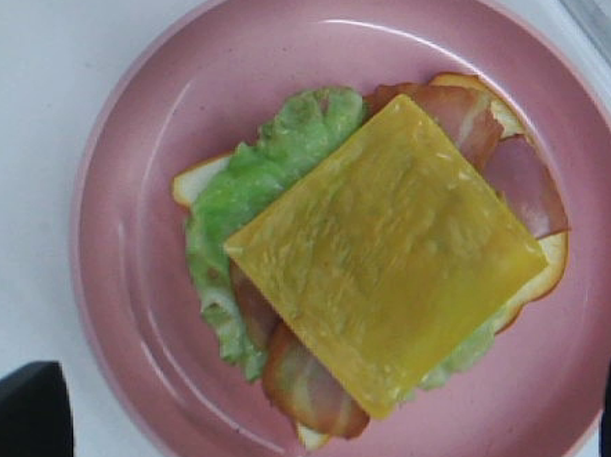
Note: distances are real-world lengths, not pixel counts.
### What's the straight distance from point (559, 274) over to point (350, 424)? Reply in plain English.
About 3.9 inches.

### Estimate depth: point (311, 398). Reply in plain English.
Maybe 9.2 inches.

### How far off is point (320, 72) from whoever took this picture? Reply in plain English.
About 10.7 inches.

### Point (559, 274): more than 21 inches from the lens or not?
no

